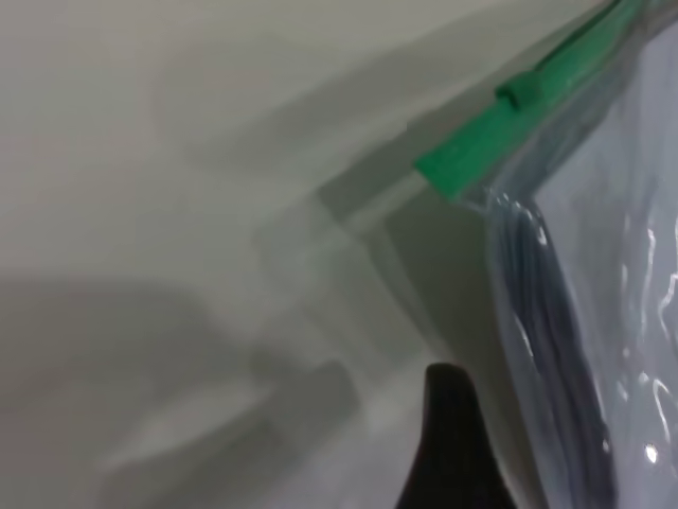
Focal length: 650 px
(1) Give me the depth of pixel (61, 303). A rough figure will do. Reply in plain English.
Solution: The distance from the camera to pixel (61, 303) comes out to 13 cm.
(2) Is pixel (257, 116) out past 10 cm from the camera? Yes or no?
Solution: Yes.
(3) How far off is pixel (148, 453) from whoever took this picture? A rough figure will do. Reply in plain English.
Solution: Pixel (148, 453) sits 13 cm from the camera.
(4) What's the depth of pixel (339, 105) in this frame? A rough figure will do. Reply in plain English.
Solution: Pixel (339, 105) lies at roughly 17 cm from the camera.
(5) Is pixel (226, 337) nearer to the camera than pixel (372, 290), or the other way round? Reply in plain English.
Solution: Between pixel (372, 290) and pixel (226, 337), the one that comes first in depth is pixel (226, 337).
